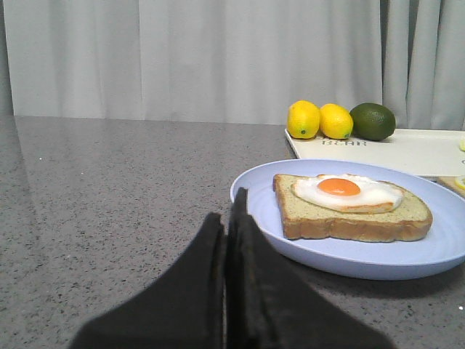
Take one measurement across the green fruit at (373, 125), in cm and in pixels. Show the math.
Physical size ≈ 6.7 cm
Edge pixels: (373, 103), (373, 139)
Size in pixels = 139 − 103 = 36 px
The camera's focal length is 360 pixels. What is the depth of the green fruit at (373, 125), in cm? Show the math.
Distance = focal length × physical size ÷ size in pixels = 360 × 6.7 ÷ 36 = 67.0 cm
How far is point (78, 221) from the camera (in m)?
0.351
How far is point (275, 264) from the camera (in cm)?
8.7
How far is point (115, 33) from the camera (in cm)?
73.1
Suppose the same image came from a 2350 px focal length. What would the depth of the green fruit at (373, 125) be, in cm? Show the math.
Distance = focal length × physical size ÷ size in pixels = 2350 × 6.7 ÷ 36 = 437.4 cm
